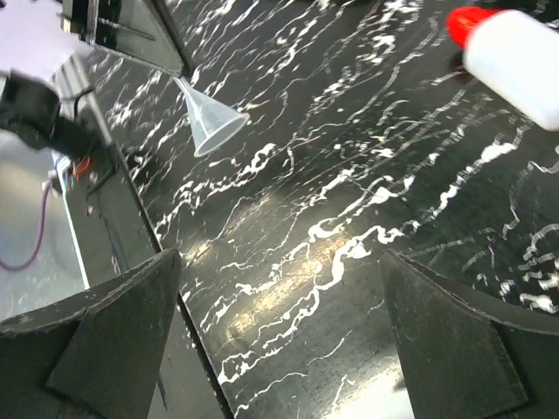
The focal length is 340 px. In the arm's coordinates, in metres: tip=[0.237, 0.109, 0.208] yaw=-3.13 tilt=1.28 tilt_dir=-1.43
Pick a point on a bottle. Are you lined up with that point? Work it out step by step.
Bottle: pixel (511, 50)
Spot straight below the gripper: (366, 306)
Gap right in the image: about 0.152 m
Gap up in the image: about 0.192 m
Image right, in the arm's axes = (cos(yaw), sin(yaw)) = (cos(-3.13), sin(-3.13)) = (-1.000, -0.012)
Image up, in the arm's axes = (-sin(yaw), cos(yaw)) = (0.012, -1.000)
Move = gap right * image right + gap up * image up = 0.152 * (-1.000, -0.012) + 0.192 * (0.012, -1.000) = (-0.150, -0.194) m
Goal = tip + move = (0.237, 0.109) + (-0.150, -0.194) = (0.087, -0.085) m
Distance to move = sqrt((-0.150)^2 + (-0.194)^2) = 0.245 m
Lined up (within 0.02 m)? 0.245 >= 0.02, so no
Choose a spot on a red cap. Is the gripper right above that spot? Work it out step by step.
Red cap: pixel (463, 19)
Spot straight below the gripper: (366, 306)
Gap right in the image: about 0.128 m
Gap up in the image: about 0.256 m
Image right, in the arm's axes = (cos(yaw), sin(yaw)) = (cos(-3.13), sin(-3.13)) = (-1.000, -0.012)
Image up, in the arm's axes = (-sin(yaw), cos(yaw)) = (0.012, -1.000)
Move = gap right * image right + gap up * image up = 0.128 * (-1.000, -0.012) + 0.256 * (0.012, -1.000) = (-0.125, -0.258) m
Goal = tip + move = (0.237, 0.109) + (-0.125, -0.258) = (0.112, -0.149) m
Distance to move = sqrt((-0.125)^2 + (-0.258)^2) = 0.287 m
Lined up (within 0.02 m)? 0.287 >= 0.02, so no
